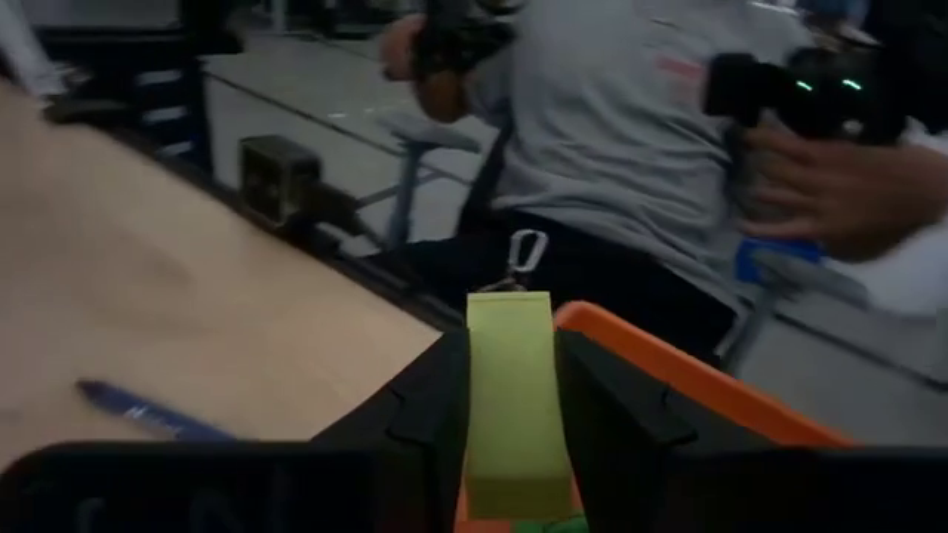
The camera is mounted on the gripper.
Would the gripper have to move left or right to meet the dark slim pen?
left
how far is the hand from the green eraser at [519, 478] at the finger tips
Roughly is fine.
3cm
How far does the hand have to reach forward to get level with the dark slim pen? Roughly is fine.
6cm
